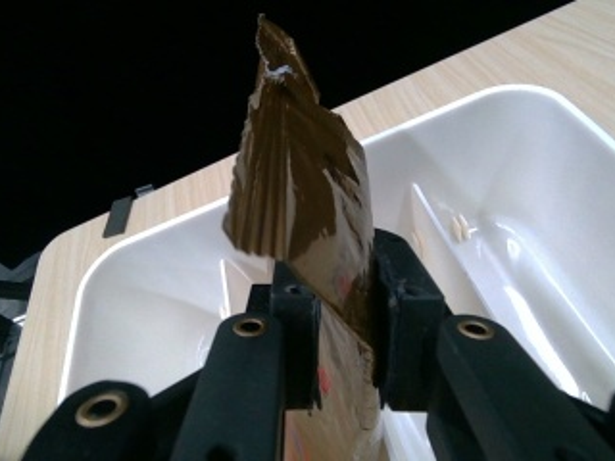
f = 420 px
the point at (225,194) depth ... 356 millimetres
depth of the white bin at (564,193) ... 194 millimetres
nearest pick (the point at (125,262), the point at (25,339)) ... the point at (125,262)
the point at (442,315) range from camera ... 77 millimetres
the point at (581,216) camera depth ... 188 millimetres
